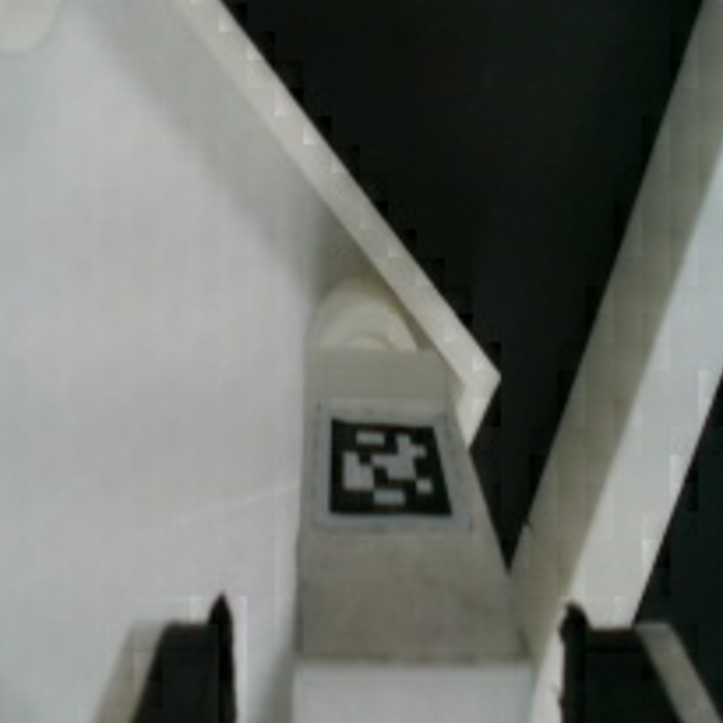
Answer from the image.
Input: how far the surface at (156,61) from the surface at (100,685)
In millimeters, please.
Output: 111
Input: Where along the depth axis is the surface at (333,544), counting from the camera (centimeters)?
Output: 8.5
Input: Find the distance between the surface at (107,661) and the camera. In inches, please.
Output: 7.0
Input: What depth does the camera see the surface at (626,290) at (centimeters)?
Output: 17.2
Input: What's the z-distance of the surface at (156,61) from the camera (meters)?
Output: 0.157
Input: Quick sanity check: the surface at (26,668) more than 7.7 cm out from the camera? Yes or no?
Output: yes
